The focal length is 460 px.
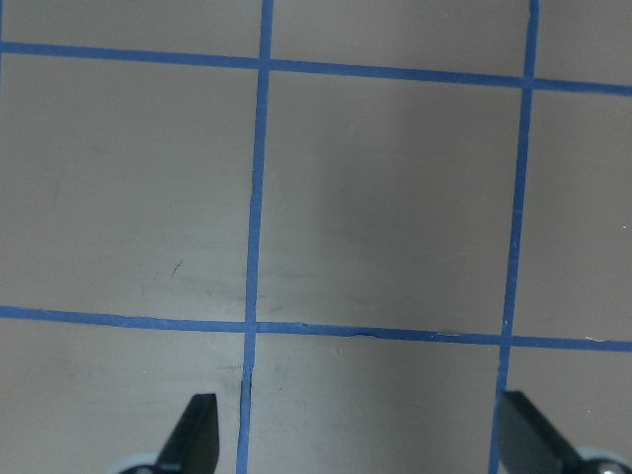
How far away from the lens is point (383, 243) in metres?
0.426

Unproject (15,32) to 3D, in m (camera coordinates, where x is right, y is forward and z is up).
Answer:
(-0.274, 0.408, 0.184)

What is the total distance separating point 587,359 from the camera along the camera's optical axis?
0.436 metres

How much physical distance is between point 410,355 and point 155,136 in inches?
12.27

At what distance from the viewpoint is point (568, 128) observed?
422 mm

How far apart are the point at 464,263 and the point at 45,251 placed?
38.8 centimetres

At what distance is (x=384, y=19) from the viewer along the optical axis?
0.413 metres

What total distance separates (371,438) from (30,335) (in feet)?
1.100

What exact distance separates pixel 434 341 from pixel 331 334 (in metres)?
0.098

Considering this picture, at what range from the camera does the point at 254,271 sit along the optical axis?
425 millimetres

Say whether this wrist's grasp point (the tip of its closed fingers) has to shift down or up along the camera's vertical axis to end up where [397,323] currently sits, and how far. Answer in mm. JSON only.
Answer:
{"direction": "down", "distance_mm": 24}

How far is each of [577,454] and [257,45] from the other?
1.293 feet

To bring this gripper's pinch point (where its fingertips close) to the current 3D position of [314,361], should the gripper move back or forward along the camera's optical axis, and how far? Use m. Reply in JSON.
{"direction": "forward", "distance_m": 0.270}

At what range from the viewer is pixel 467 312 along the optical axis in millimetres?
431

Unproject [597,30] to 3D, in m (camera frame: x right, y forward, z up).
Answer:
(0.255, 0.417, 0.189)

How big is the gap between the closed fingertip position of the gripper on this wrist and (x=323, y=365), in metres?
0.279

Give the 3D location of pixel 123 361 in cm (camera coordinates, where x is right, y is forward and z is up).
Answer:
(-18.4, 42.7, -11.8)

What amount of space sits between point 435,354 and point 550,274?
13.2 centimetres

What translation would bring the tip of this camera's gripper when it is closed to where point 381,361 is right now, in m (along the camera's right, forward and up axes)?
(0.046, 0.272, -0.061)

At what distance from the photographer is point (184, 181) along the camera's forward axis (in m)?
0.419

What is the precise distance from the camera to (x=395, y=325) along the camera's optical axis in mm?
430

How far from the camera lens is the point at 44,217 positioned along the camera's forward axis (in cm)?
41.8
